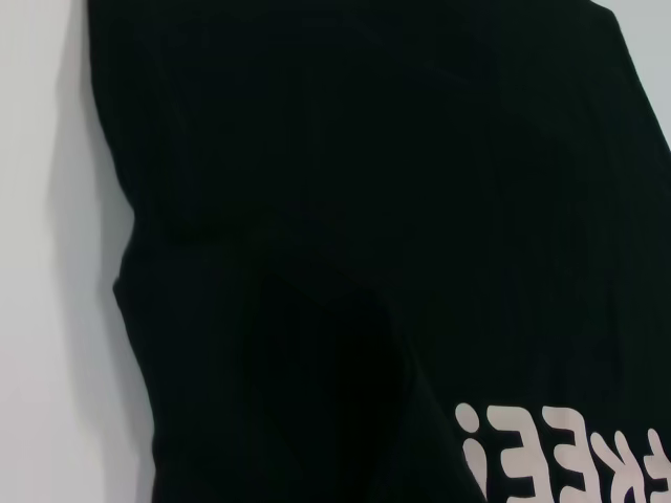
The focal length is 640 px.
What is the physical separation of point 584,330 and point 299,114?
0.203m

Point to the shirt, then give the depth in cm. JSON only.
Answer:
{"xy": [367, 210], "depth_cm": 31.0}

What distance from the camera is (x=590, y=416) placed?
13.12 inches

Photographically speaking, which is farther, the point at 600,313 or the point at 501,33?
the point at 501,33

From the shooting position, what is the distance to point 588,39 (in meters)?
0.575

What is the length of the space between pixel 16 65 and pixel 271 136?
0.348 feet

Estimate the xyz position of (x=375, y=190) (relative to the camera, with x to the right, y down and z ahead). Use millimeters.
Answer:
(24, -33, 320)

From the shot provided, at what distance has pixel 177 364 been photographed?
215 millimetres

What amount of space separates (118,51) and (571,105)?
0.358 metres

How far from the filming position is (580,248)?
40.4cm

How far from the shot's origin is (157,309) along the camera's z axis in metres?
0.219

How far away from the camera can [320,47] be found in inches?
13.66

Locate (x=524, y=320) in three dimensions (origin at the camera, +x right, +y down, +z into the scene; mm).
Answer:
(104, 35, 340)

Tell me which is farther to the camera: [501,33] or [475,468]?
[501,33]

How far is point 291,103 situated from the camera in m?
0.313

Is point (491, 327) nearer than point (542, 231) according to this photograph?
Yes

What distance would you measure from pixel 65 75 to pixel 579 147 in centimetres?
36.0

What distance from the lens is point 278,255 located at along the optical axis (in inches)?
10.27
